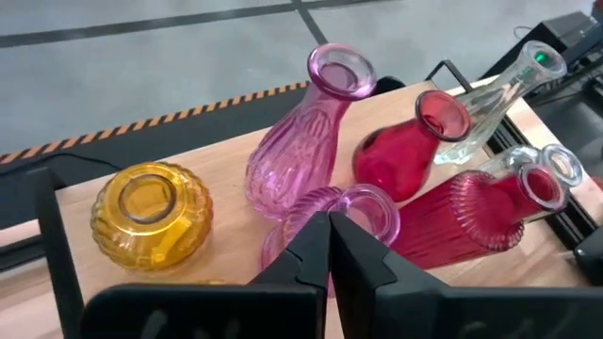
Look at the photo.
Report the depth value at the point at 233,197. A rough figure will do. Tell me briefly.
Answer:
Looks like 25 centimetres.
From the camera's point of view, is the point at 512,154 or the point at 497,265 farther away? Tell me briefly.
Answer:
The point at 497,265 is the farther one.
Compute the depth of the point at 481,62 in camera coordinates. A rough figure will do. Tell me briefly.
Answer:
The camera is 218 centimetres from the point at 481,62.
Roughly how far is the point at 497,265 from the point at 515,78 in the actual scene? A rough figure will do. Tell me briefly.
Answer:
Roughly 33 centimetres in a straight line.
